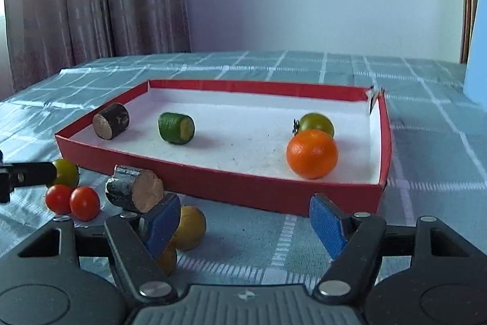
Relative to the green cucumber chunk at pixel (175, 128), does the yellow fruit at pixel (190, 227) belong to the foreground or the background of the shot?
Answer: The foreground
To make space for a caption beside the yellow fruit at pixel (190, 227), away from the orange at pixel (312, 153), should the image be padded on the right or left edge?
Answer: Left
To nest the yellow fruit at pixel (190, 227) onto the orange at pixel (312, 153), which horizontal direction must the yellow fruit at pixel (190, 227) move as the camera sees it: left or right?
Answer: Right
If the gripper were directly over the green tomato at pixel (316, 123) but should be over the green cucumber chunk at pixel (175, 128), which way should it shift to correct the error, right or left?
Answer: Left
